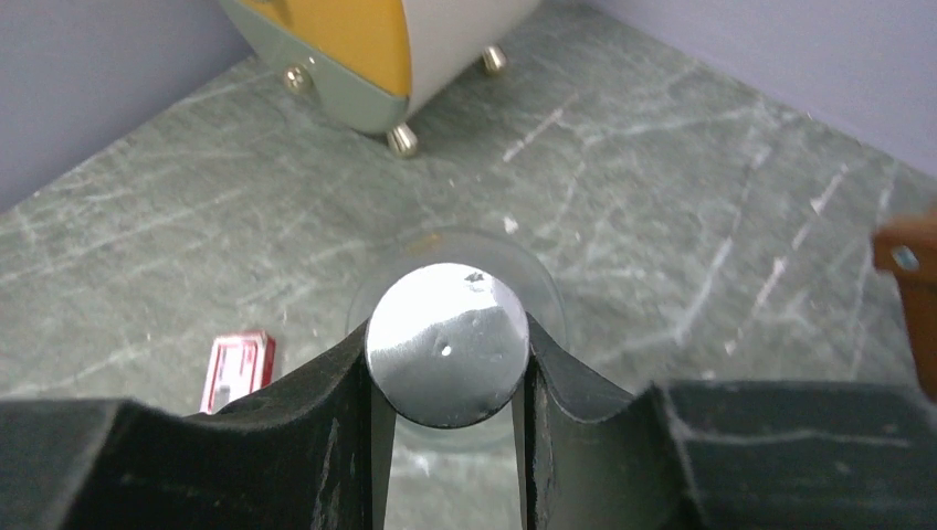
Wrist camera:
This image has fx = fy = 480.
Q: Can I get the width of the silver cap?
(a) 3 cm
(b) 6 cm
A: (a) 3 cm
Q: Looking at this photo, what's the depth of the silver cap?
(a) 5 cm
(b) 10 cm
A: (b) 10 cm
